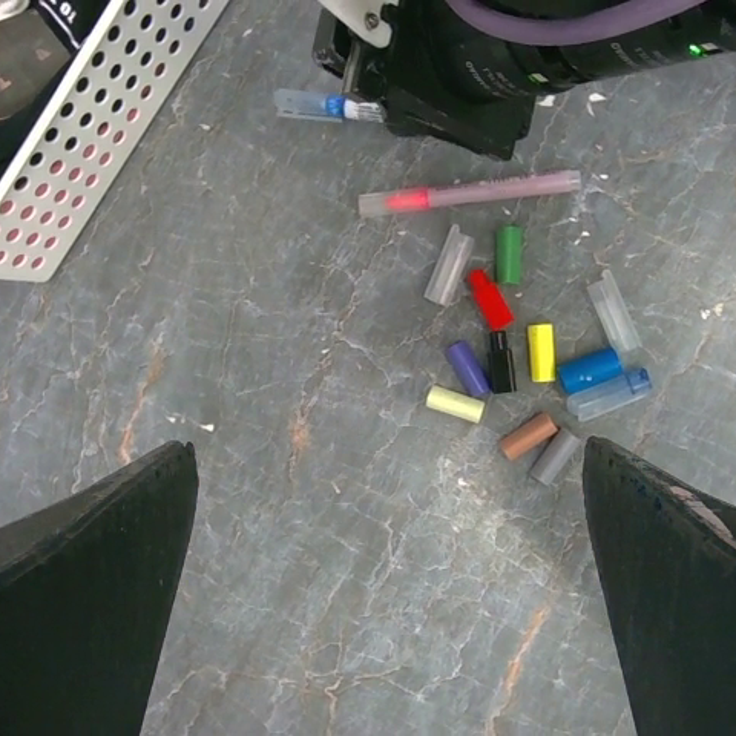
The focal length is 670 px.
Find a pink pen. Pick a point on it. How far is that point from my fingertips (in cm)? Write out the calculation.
Where the fingertips would meet: at (386, 453), depth ~ 14.9 cm
Pink pen: at (410, 200), depth ~ 35.7 cm
Forward = object depth - fingertip depth = 35.7 - 14.9 = 20.8 cm
Right of the fingertips ~ 1.0 cm
Down from the fingertips ~ -11.0 cm
Distance = sqrt(forward**2 + right**2 + down**2) = sqrt(20.8**2 + 1.0**2 + (-11.0)**2) = 23.6 cm
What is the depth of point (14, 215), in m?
0.345
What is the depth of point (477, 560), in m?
0.367
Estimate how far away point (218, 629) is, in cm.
39.7
